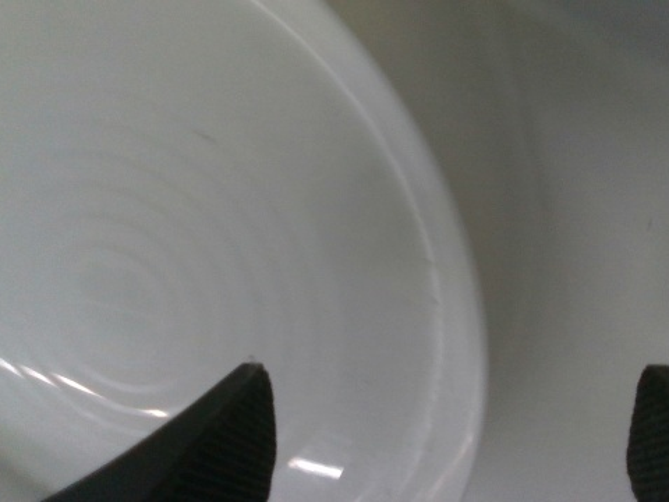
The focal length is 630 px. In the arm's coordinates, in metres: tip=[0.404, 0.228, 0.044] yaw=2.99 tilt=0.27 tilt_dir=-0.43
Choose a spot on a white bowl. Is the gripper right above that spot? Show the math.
White bowl: at (213, 221)
Spot straight below the gripper: (475, 353)
Gap right in the image: about -0.060 m
Gap up in the image: about 0.029 m
Image right, in the arm's axes = (cos(yaw), sin(yaw)) = (cos(2.99), sin(2.99)) = (-0.989, 0.151)
Image up, in the arm's axes = (-sin(yaw), cos(yaw)) = (-0.151, -0.989)
Move = gap right * image right + gap up * image up = -0.060 * (-0.989, 0.151) + 0.029 * (-0.151, -0.989) = (0.055, -0.038) m
New position = tip + move = (0.404, 0.228) + (0.055, -0.038) = (0.459, 0.190) m
Length of the move = sqrt(0.055^2 + (-0.038)^2) = 0.067 m
Lined up (within 0.02 m)? 0.067 >= 0.02, so no
